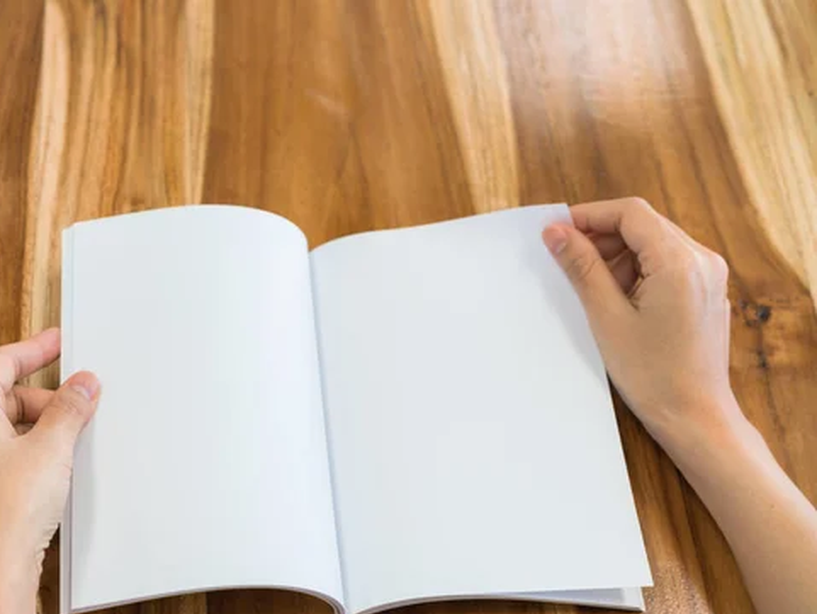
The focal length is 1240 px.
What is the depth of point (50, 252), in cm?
68.6
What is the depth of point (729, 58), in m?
0.742
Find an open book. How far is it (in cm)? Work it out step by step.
Position in the image: (342, 415)
Edges: (67, 375), (622, 456)
Apparent span = sqrt((622 - 67)**2 + (456 - 375)**2) = 561 px
Real span ~ 28.5 cm
Distance from the camera = focal length * real span / apparent span = 1240 * 28.5 / 561 = 63.0 cm
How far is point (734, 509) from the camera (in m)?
0.614
